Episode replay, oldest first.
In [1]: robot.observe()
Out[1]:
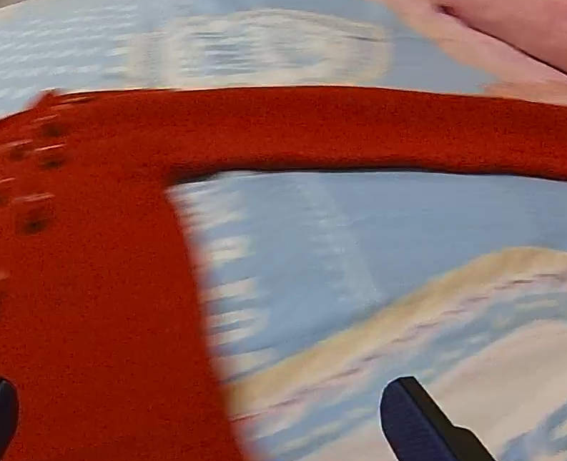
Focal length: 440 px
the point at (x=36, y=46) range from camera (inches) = 23.7
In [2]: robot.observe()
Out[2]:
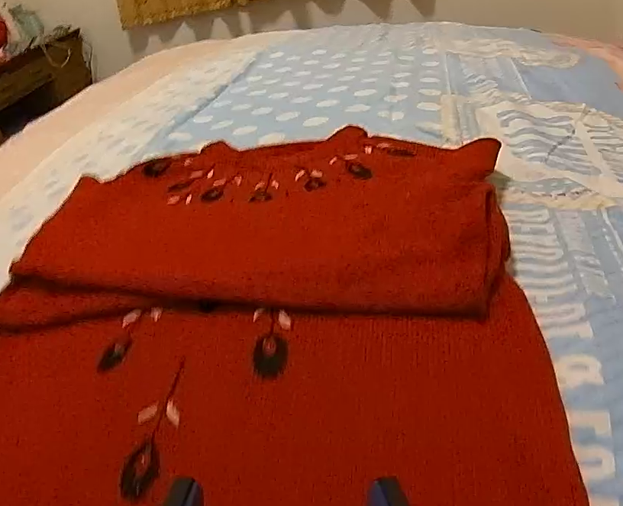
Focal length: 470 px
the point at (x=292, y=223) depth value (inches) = 13.1
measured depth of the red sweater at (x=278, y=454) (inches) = 7.4
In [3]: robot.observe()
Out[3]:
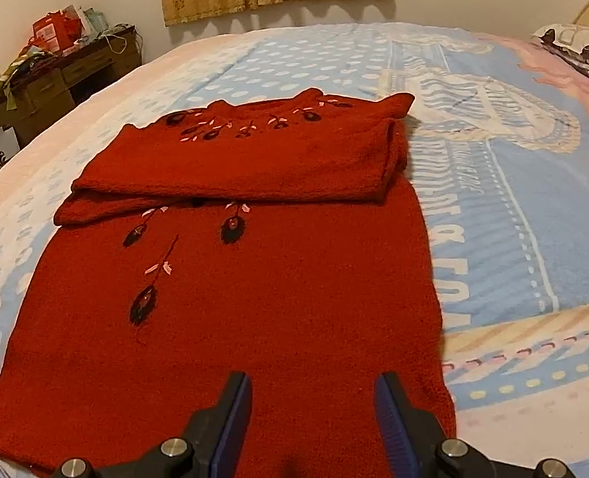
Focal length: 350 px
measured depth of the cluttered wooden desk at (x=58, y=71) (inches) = 61.2
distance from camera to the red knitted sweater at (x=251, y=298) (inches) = 8.4
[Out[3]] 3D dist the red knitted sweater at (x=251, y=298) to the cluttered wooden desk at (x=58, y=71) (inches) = 86.9
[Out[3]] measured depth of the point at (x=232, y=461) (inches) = 3.0
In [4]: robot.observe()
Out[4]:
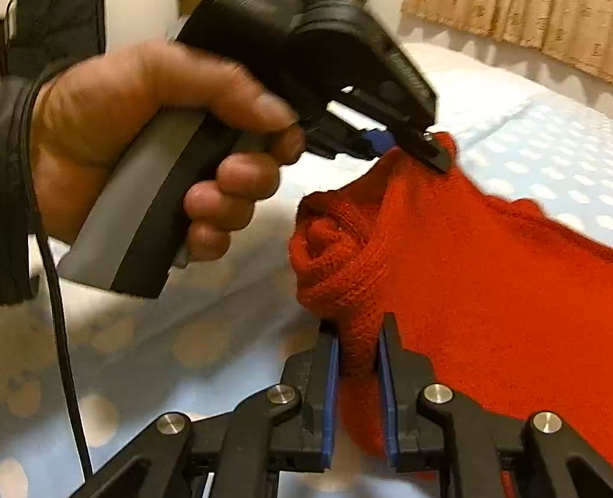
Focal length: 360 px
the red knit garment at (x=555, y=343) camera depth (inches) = 6.6
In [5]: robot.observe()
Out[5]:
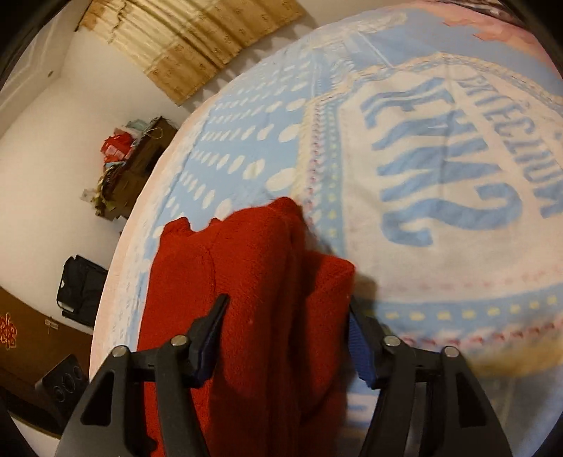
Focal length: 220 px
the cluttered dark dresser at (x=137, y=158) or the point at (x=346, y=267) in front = point at (x=346, y=267)
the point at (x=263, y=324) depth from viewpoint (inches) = 3.5
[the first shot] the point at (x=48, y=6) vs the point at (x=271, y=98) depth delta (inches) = 19.3
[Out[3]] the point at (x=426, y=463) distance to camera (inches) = 2.5
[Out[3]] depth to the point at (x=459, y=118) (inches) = 15.7
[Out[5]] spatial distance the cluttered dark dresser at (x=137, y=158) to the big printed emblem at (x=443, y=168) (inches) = 89.0
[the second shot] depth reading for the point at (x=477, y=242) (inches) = 10.2
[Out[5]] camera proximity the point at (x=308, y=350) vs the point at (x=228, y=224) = point at (x=308, y=350)
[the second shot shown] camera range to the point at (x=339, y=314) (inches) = 10.1
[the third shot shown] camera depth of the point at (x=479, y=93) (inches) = 18.7
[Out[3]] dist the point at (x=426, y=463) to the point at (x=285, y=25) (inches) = 97.1
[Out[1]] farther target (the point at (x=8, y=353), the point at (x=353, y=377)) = point at (x=8, y=353)
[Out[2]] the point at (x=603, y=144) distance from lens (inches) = 17.8
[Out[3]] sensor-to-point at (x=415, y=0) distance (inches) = 66.9
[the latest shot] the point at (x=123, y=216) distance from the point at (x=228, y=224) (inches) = 83.5
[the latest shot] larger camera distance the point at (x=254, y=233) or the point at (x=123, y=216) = point at (x=123, y=216)
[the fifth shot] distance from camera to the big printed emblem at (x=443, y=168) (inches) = 3.9
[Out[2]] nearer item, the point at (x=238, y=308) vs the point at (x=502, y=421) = point at (x=502, y=421)
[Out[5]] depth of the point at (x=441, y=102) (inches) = 4.5
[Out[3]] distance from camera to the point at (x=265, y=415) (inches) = 6.0
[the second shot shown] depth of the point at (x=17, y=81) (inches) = 73.1
